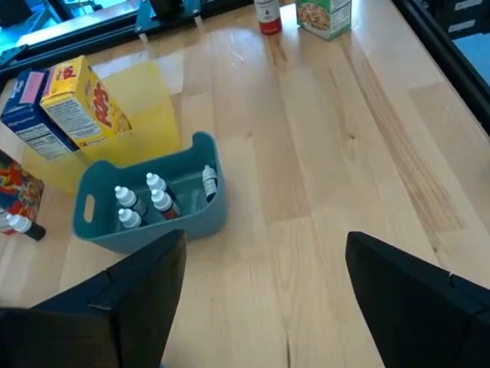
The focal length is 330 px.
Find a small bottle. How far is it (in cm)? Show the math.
Pixel: (128, 198)
Edge pixels: (115, 186), (143, 214)
Span in pixels = √((143 − 115)² + (214 − 186)²) = 40 px
Physical span ≈ 4.6 cm
Distance = focal length × physical span ÷ span in pixels = 330 × 4.6 ÷ 40 = 37.9 cm
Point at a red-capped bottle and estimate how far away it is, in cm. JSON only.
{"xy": [266, 19], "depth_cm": 49.8}
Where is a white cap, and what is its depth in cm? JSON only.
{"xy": [19, 223], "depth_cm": 37.8}
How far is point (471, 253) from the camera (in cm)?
27.3
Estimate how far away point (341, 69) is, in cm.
43.4
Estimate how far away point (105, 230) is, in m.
0.361
